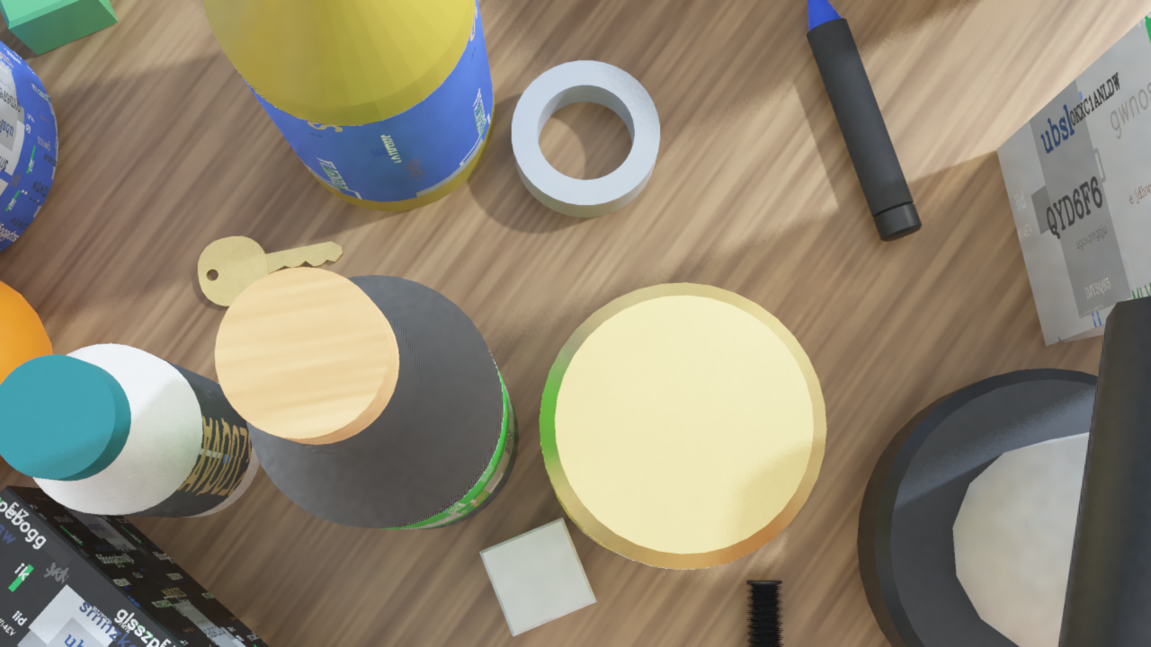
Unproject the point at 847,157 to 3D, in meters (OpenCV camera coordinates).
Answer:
(0.092, -0.056, 0.497)

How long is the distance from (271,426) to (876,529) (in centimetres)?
24.8

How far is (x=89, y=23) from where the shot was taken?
1.618 feet

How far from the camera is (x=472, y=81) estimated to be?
421 mm

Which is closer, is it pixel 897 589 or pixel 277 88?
pixel 277 88

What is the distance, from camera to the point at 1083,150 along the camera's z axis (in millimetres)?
424

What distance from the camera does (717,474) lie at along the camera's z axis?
372 millimetres

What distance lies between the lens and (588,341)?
377 millimetres

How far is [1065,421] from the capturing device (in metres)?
0.450

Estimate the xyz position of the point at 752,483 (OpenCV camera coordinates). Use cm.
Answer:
(4.5, 4.0, 37.2)

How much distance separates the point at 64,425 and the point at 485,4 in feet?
0.732

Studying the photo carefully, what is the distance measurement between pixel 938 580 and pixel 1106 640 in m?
0.157

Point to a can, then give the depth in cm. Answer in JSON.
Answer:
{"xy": [682, 426], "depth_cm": 37.4}

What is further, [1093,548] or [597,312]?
[597,312]

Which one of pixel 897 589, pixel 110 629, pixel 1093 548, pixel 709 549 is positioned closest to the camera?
pixel 1093 548

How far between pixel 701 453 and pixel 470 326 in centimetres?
7.1

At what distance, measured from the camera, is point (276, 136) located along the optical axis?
49.7 centimetres

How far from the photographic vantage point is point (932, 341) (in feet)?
1.602
